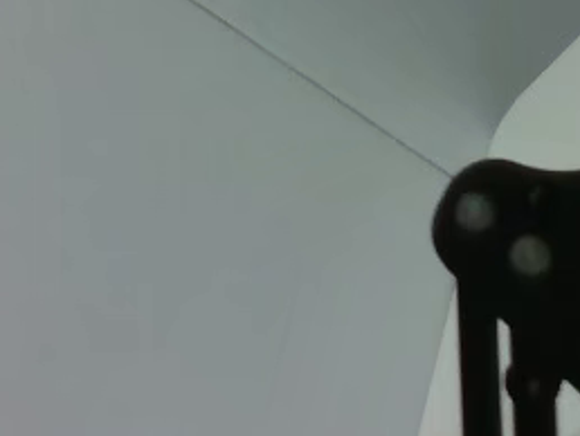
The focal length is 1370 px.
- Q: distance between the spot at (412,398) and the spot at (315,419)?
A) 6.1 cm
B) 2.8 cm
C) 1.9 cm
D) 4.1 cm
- A
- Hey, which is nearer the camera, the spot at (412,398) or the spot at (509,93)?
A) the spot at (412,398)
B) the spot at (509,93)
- A
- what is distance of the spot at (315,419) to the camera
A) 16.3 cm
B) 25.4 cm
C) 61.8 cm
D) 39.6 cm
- C
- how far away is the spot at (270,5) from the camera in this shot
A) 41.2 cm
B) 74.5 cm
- B
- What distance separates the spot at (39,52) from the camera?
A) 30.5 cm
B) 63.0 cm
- B
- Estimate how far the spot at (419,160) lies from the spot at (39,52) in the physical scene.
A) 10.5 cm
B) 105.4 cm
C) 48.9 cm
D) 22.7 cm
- D
